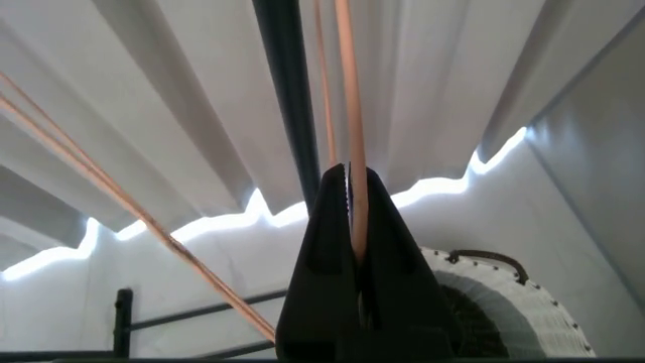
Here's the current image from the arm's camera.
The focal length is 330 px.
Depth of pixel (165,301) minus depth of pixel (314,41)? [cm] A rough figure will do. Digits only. 48
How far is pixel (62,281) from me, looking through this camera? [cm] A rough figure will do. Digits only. 113
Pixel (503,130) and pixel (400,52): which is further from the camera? pixel (503,130)
